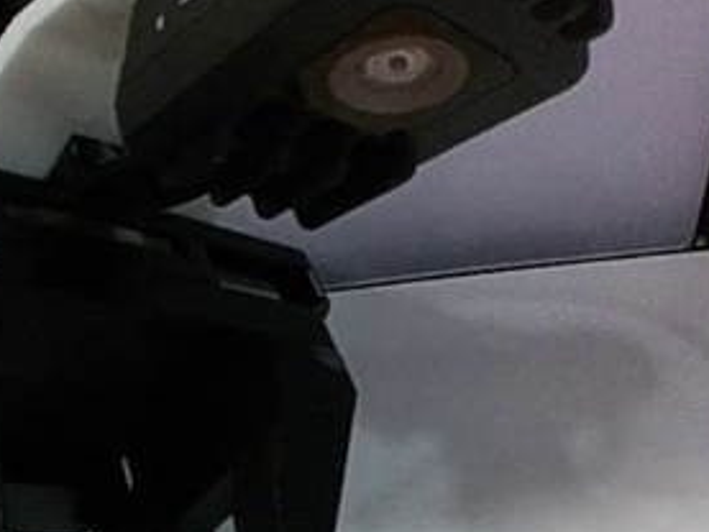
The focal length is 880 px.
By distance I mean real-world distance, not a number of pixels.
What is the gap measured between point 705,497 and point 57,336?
49.2 centimetres

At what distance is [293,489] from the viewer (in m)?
0.134

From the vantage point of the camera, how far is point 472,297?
677 millimetres

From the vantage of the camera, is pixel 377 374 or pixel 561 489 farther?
pixel 377 374

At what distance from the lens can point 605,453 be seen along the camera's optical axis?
0.544m

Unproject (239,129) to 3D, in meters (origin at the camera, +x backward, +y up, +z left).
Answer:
(-0.109, 0.017, 0.014)

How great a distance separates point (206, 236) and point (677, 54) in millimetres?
643

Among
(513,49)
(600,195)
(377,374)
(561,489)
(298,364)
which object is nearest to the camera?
(513,49)

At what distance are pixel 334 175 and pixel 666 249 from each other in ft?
2.466

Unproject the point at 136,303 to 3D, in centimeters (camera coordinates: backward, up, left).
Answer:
(-12.6, -0.5, 3.2)

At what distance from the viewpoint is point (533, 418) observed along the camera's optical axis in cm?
56.8

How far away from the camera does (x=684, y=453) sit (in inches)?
21.43

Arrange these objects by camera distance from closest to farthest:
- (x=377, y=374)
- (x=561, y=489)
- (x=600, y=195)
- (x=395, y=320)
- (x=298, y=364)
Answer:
(x=298, y=364) < (x=561, y=489) < (x=377, y=374) < (x=395, y=320) < (x=600, y=195)

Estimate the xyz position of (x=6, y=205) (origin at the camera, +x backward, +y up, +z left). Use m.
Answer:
(-0.123, 0.010, 0.051)

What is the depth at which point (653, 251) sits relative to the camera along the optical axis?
0.797 meters

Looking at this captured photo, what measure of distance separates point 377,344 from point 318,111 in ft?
1.731

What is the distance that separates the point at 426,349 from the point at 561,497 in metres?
0.156

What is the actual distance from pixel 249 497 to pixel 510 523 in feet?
1.290

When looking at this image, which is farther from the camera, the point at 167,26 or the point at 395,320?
the point at 395,320

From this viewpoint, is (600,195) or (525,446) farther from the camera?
(600,195)

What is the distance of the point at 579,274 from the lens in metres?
0.709

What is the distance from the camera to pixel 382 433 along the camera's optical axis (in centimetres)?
55.2

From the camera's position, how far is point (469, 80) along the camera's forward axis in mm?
103
